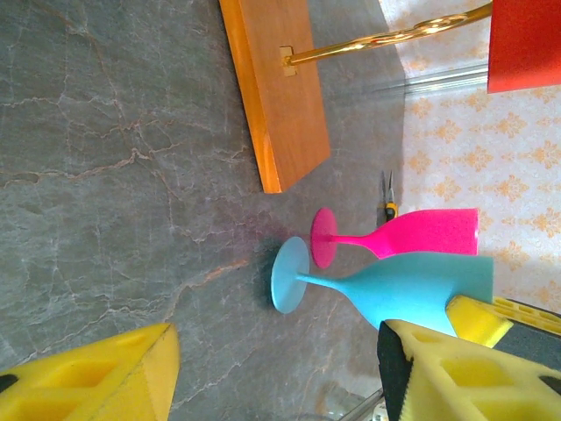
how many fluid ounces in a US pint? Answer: A US pint is 16 US fluid ounces.
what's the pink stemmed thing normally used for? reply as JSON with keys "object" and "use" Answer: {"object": "pink stemmed glass", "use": "holding drinks"}
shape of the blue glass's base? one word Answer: round
Which one is more distant from the lens: the table at <105, 175> or the spot at <453, 113>? Tell me briefly. Answer: The spot at <453, 113> is the more distant one.
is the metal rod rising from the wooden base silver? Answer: no, it's gold-colored
How much distance separates the camera from the spot at <442, 360>? Tell me briefly. Answer: Depth: 7 cm.
